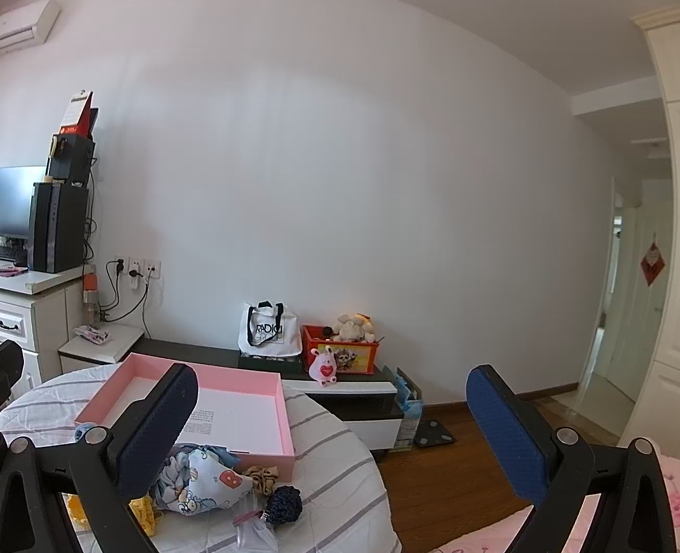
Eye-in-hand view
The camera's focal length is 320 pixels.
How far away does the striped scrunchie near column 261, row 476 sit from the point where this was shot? about 0.28 m
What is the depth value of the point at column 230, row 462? about 0.27 m
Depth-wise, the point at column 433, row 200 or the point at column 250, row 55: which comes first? the point at column 250, row 55
